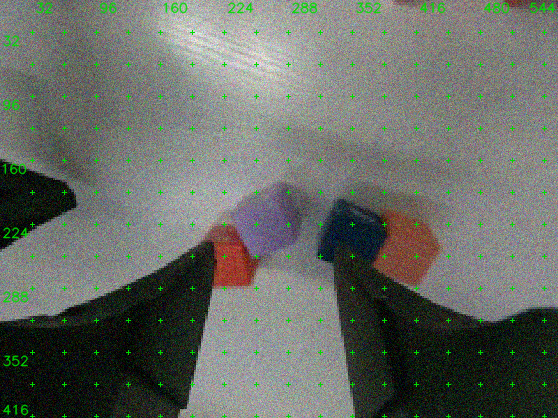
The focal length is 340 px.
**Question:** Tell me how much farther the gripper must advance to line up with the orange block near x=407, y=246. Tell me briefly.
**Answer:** 2.3 cm more.

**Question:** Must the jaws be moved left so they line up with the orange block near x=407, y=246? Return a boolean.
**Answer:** False

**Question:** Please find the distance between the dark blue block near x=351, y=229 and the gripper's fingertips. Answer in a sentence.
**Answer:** It's 5.7 cm.

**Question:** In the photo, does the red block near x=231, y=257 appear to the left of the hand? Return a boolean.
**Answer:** True

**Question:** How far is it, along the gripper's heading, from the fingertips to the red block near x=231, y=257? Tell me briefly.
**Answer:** Close to 2.6 cm.

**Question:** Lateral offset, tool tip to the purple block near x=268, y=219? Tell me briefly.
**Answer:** 0.5 cm left, approximately.

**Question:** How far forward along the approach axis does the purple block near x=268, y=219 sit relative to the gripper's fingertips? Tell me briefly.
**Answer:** 3.6 cm in the pointing direction.

